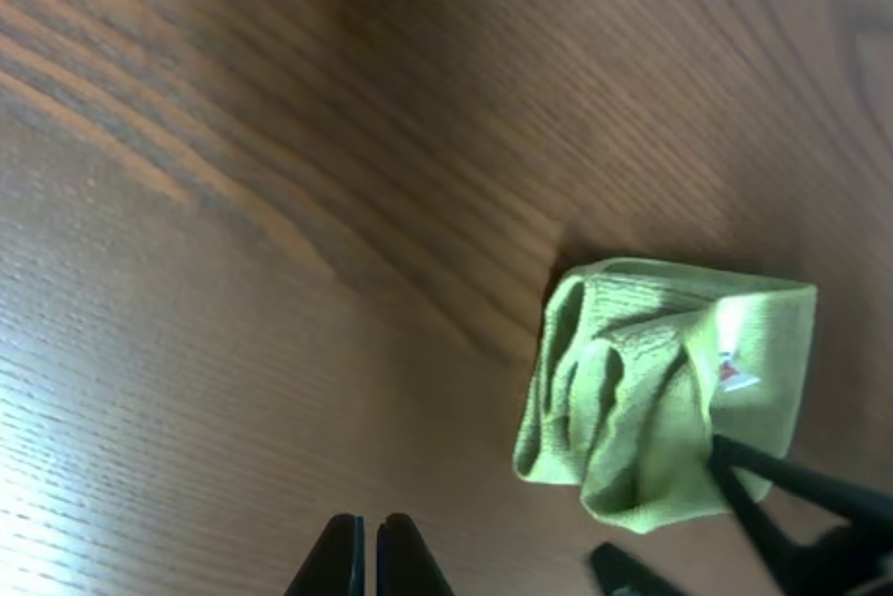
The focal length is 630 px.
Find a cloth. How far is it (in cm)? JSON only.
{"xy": [673, 351], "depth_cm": 27.1}
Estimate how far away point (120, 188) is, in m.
0.220
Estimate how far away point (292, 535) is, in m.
0.267
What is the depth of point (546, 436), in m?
0.288
